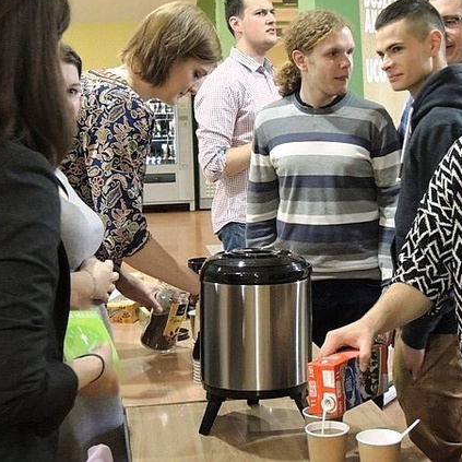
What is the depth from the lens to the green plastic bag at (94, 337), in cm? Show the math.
Edges: (70, 311), (119, 372)
True size across the view ≈ 14.2 cm
Apparent size = √((119 − 70)² + (372 − 311)²) = 78 px
Focal length ≈ 880 px
Distance = focal length × true size ÷ apparent size = 880 × 14.2 ÷ 78 = 160.2 cm
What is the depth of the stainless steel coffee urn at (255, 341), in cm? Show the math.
Edges: (208, 258), (207, 435)
True size across the view ≈ 34.0 cm
Apparent size = √((208 − 207)² + (435 − 258)²) = 177 px
Distance = focal length × true size ÷ apparent size = 880 × 34.0 ÷ 177 = 169.0 cm
